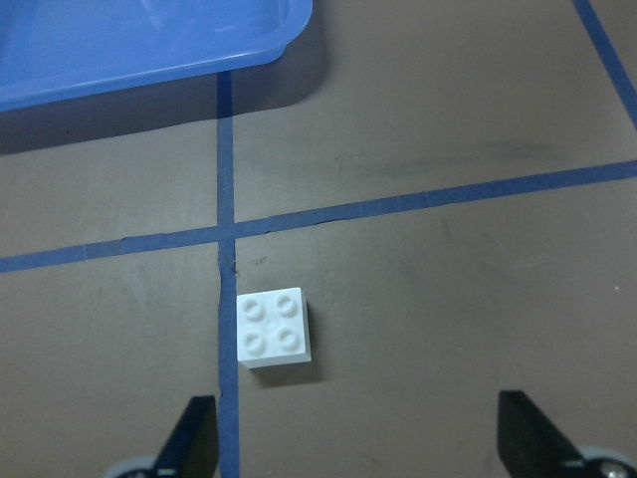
Question: width of the block? (Unit: m) Roughly is fine.
Answer: 0.03m

Question: Find the depth of the block. (Unit: m) Roughly is fine.
Answer: 0.21m

